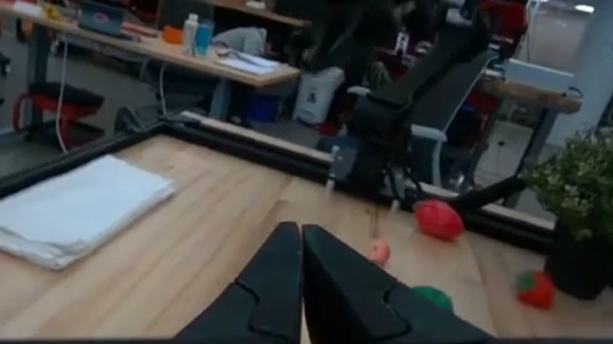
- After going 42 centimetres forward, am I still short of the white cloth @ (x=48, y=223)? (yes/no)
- no
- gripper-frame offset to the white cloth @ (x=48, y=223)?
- 8.6 inches left, then 6.0 inches down, then 12.4 inches forward
